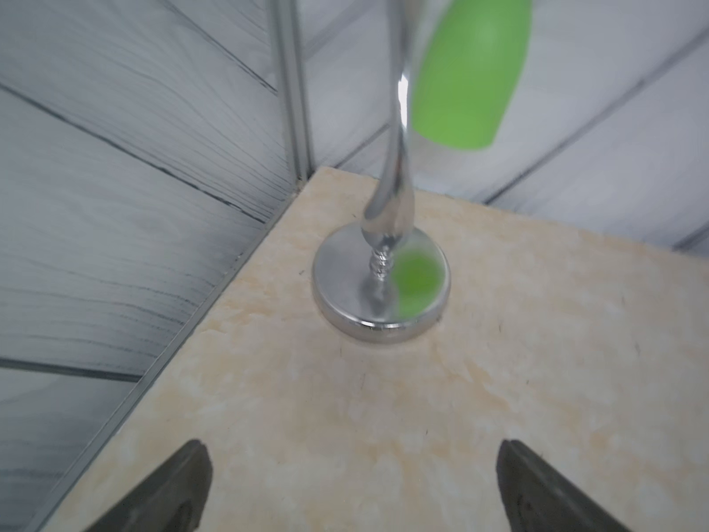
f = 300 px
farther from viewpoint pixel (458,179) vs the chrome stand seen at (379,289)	Pixel (458,179).
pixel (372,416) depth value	9 inches.
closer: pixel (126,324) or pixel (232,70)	Pixel (126,324).
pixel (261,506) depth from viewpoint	7 inches.
